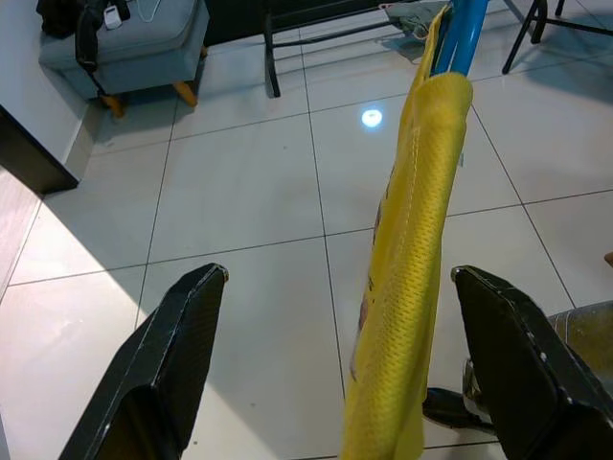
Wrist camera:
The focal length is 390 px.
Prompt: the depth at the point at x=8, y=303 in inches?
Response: 44.3 inches

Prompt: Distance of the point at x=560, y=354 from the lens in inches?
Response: 2.8 inches

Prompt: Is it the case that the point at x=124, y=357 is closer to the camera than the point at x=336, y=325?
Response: yep

